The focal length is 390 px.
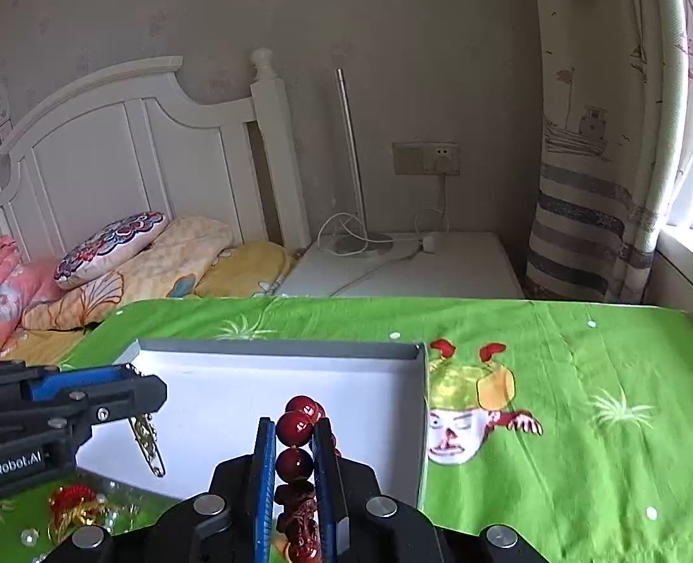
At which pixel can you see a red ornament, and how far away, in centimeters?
(72, 502), 18.0 centimeters

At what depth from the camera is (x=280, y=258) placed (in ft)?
3.361

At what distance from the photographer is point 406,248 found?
961mm

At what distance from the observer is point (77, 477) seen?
21.2cm

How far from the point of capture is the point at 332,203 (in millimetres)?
1092

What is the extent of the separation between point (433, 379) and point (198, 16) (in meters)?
1.154

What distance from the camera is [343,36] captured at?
881 mm

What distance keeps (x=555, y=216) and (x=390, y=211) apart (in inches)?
19.12

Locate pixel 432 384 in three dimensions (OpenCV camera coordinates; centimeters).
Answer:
(7.3, 8.4, 31.0)

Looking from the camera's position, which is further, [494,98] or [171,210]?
[171,210]

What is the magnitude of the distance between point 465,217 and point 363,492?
3.408ft

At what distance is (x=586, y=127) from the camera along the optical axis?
1.911 feet

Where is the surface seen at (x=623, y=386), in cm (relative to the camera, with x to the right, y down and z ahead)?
(25.2, 8.0, 27.4)

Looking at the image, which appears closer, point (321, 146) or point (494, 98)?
point (494, 98)

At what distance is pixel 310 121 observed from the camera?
100.3 centimetres

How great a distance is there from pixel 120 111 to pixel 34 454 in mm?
1282

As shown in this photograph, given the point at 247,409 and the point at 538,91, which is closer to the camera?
the point at 247,409

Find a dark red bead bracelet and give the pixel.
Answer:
(297, 468)

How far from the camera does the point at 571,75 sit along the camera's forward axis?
56.3 centimetres
